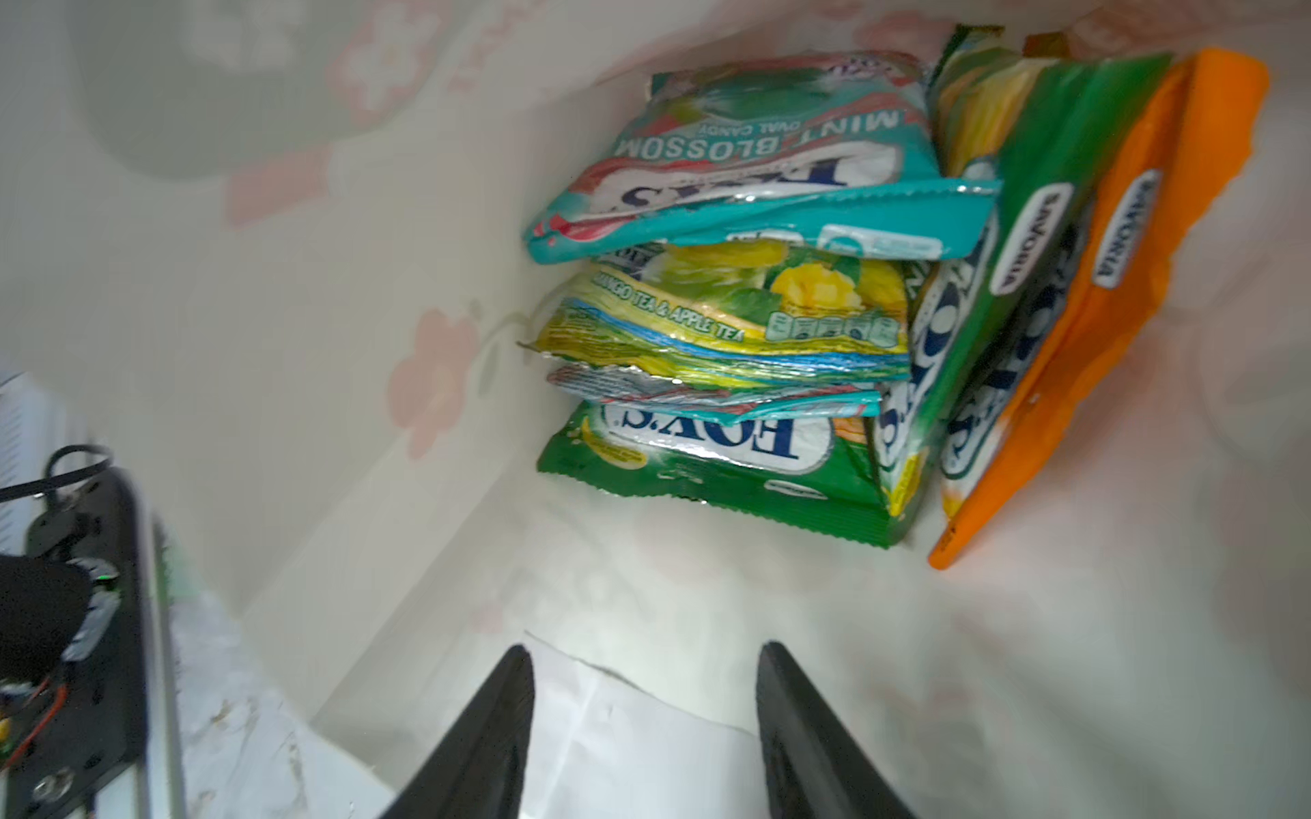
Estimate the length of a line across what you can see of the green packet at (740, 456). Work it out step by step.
True size ≈ 14.0 cm
Edges: (567, 423), (875, 483)
Size in pixels = √((875 - 567)² + (483 - 423)²) = 314 px
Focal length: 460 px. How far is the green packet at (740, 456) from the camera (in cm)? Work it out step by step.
Depth = focal length × true size / size in pixels = 460 × 14.0 / 314 = 20.5 cm
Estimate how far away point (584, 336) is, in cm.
18.8
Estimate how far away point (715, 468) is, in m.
0.205
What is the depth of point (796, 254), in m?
0.178
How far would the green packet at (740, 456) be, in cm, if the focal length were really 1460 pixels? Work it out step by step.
Depth = focal length × true size / size in pixels = 1460 × 14.0 / 314 = 65.1 cm
